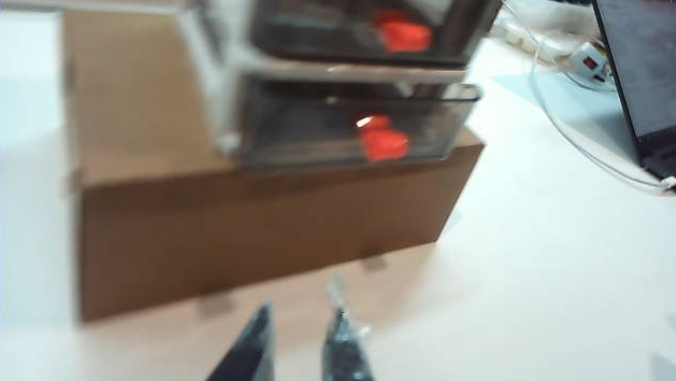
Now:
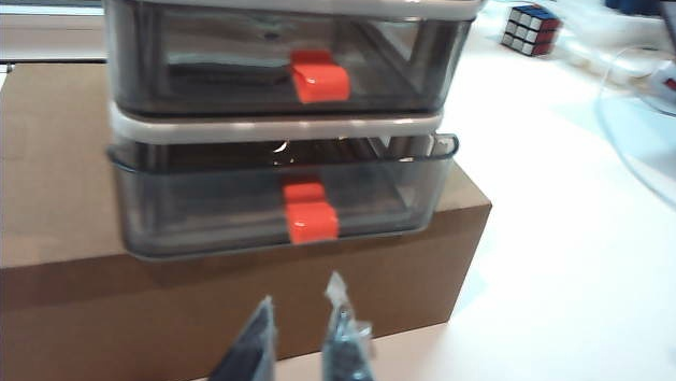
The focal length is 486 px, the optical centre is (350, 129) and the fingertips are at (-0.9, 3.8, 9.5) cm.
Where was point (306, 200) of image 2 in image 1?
[378, 128]
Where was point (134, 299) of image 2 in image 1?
[231, 209]
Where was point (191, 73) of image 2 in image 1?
[299, 24]
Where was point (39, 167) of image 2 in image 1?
[121, 100]
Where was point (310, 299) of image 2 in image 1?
[349, 216]
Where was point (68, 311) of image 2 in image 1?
[179, 218]
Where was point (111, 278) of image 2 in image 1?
[216, 191]
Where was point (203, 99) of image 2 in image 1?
[313, 45]
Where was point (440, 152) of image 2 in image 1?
[464, 98]
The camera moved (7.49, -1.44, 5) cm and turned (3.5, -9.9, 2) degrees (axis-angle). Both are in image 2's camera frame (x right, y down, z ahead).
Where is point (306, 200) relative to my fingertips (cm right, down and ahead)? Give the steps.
Match in image 1: (378, 128)
Lens distortion: small
Without the rotation = (378, 128) rotated by (-3.5, 9.9, -2) degrees = (465, 156)
Shift in x = 465 - 306 = 159 px
Pixels from centre = 465 - 350 = 115 px
Depth = (focal length * move right - pixels from centre * move ahead) / shift = (486 * 7.49 - 115 * 5) / 159 = (3640.14 - 575) / 159 = 3065.14 / 159 = 19.3 cm
Right of the camera = (x - centre x) * depth / focal length = (306 - 350) * 19.3 / 486 = -1.7 cm
Down from the camera = (y - centre y) * depth / focal length = (200 - 129) * 19.3 / 486 = 2.8 cm
Offset = (right, down, depth) - fingertips = (-1.7, 2.8, 19.3) - (-0.9, 3.8, 9.5) = (-0.8, -1.0, 9.8) cm
Between the fingers? no
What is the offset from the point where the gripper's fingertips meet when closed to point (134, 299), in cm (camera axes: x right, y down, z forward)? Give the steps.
Match in image 1: (231, 209)
Lens distortion: small
Without the rotation = (231, 209) rotated by (-3.5, 9.9, -2) degrees = (320, 240)
Shift in x = 320 - 134 = 186 px
Pixels from centre = 320 - 350 = -30 px
Depth = (focal length * move right - pixels from centre * move ahead) / shift = (486 * 7.49 - (-30) * 5) / 186 = (3640.14 - (-150)) / 186 = 3790.14 / 186 = 20.4 cm
Right of the camera = (x - centre x) * depth / focal length = (134 - 350) * 20.4 / 486 = -9.1 cm
Down from the camera = (y - centre y) * depth / focal length = (299 - 129) * 20.4 / 486 = 7.1 cm
Offset = (right, down, depth) - fingertips = (-9.1, 7.1, 20.4) - (-0.9, 3.8, 9.5) = (-8.2, 3.3, 10.9) cm
Between the fingers? no
